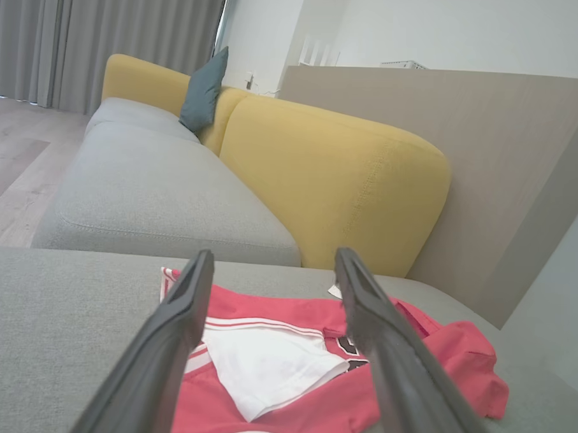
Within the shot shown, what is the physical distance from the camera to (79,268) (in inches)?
14.34

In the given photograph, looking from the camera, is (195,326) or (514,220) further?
(514,220)

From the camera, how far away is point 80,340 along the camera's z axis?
26.0 cm

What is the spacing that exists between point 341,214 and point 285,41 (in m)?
1.532

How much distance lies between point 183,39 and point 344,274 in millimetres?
3814

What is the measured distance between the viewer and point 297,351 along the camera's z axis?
30.9 centimetres

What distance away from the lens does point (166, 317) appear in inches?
2.92

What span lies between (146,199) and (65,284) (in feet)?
1.183

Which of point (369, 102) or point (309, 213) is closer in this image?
point (309, 213)

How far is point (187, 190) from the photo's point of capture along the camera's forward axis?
2.567 ft

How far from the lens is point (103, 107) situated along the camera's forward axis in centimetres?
186.0

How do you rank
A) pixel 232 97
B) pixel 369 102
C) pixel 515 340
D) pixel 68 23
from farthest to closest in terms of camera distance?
pixel 68 23
pixel 232 97
pixel 369 102
pixel 515 340

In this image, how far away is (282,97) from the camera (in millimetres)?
1849

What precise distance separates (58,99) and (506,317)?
3.813m

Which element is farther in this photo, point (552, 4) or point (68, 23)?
point (68, 23)

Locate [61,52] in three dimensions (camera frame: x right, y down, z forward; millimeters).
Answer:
(-2143, -1556, 2814)

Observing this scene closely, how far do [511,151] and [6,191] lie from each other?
5.659ft

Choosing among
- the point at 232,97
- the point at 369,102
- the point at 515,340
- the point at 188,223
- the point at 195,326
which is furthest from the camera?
the point at 232,97

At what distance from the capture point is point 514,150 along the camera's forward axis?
2.480 ft

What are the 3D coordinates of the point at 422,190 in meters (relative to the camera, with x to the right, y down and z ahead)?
(0.327, -0.064, 0.783)

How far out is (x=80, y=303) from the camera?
0.303 meters

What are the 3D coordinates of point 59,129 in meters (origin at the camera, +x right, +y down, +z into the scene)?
(-1.742, -0.665, 2.264)

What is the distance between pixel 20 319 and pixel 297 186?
0.744 meters
